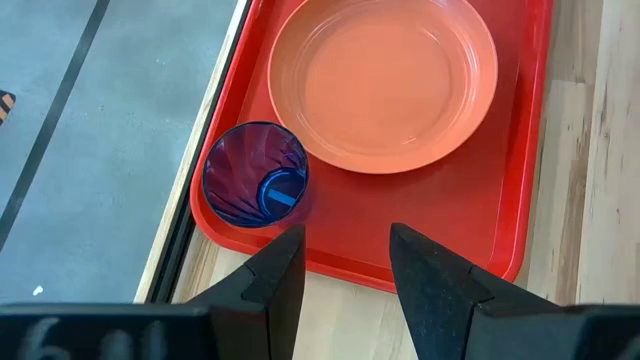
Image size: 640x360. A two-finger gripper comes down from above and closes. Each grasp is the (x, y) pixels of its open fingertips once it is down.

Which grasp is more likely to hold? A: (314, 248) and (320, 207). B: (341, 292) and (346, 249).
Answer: B

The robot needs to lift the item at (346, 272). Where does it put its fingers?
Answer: [[345, 291], [354, 253]]

